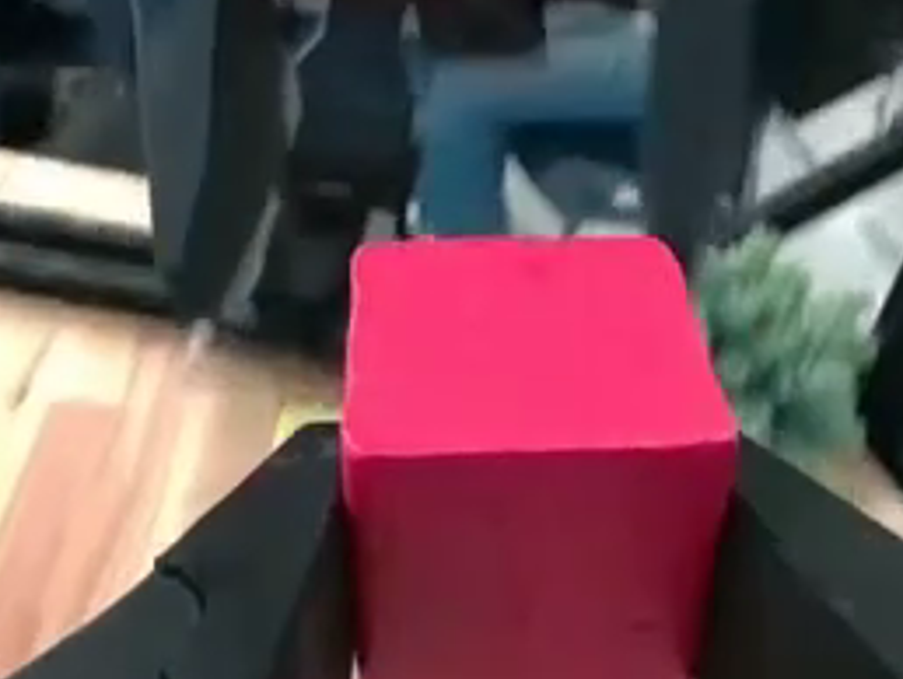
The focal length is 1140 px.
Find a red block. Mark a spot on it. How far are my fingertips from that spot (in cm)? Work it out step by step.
Where the fingertips would meet: at (518, 485), depth: about 11.0 cm
Red block: at (540, 439), depth: about 8.4 cm
Forward = object depth - fingertip depth = 8.4 - 11.0 = -2.6 cm
Right of the fingertips: about -0.1 cm
Down from the fingertips: about -0.8 cm
Total distance = sqrt(forward^2 + right^2 + down^2) = sqrt((-2.6)^2 + (-0.1)^2 + (-0.8)^2) = 2.7 cm
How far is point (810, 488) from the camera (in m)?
0.090
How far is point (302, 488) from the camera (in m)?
0.089
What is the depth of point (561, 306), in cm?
9.8
